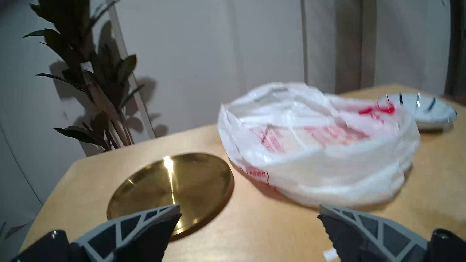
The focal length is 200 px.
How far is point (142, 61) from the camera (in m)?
1.42
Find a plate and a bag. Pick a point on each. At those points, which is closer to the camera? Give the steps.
Plate: at (428, 109), depth ≈ 50.3 cm
Bag: at (323, 148), depth ≈ 24.0 cm
Comparison: 24.0 < 50.3
Closer to the camera: bag
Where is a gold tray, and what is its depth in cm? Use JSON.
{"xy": [198, 182], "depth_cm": 38.6}
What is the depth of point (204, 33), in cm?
145.9
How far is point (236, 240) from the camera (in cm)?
27.0
